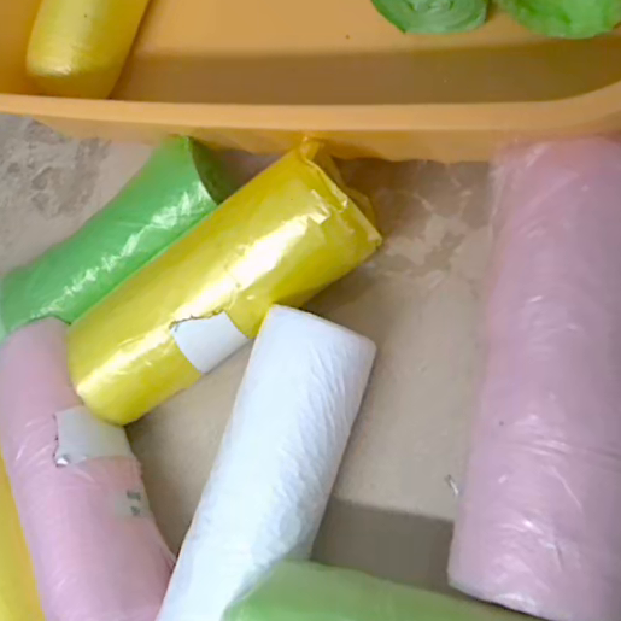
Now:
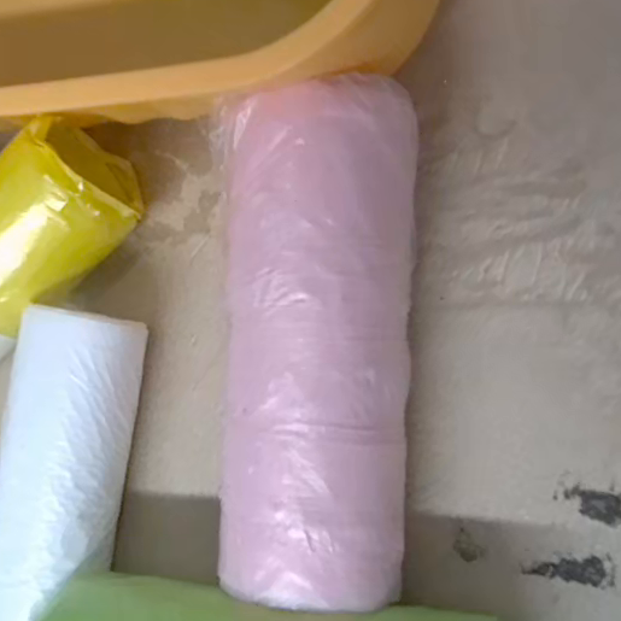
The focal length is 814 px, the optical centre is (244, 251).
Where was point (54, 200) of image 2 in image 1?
[317, 214]
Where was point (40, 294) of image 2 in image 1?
[283, 299]
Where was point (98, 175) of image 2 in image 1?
[354, 200]
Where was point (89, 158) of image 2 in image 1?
[349, 185]
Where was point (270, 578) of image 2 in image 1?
[514, 581]
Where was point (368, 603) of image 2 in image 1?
out of view
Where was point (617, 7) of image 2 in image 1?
out of view
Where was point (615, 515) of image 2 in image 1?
out of view
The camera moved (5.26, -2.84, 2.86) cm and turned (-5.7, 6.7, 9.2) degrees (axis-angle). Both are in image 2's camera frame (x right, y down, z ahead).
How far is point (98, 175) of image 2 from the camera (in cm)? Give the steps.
Same point in image 1: (354, 200)
Lens distortion: small
Without the rotation = (354, 200) rotated by (5.7, -6.7, -9.2) degrees = (243, 109)
Parallax in x = 243 − 98 = 145 px
Pixels from centre = 243 − 244 = -1 px
Depth = (focal length × move right − pixels from centre × move ahead) / parallax = (814 × 5.26 − (-1) × 2.86) / 145 = (4281.64 − (-2.86)) / 145 = 4284.5 / 145 = 29.5 cm
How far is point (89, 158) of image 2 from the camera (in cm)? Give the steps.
Same point in image 1: (349, 185)
Lens distortion: small
Without the rotation = (349, 185) rotated by (5.7, -6.7, -9.2) degrees = (236, 95)
Parallax in x = 236 − 89 = 147 px
Pixels from centre = 236 − 244 = -8 px
Depth = (focal length × move right − pixels from centre × move ahead) / parallax = (814 × 5.26 − (-8) × 2.86) / 147 = (4281.64 − (-22.88)) / 147 = 4304.52 / 147 = 29.3 cm
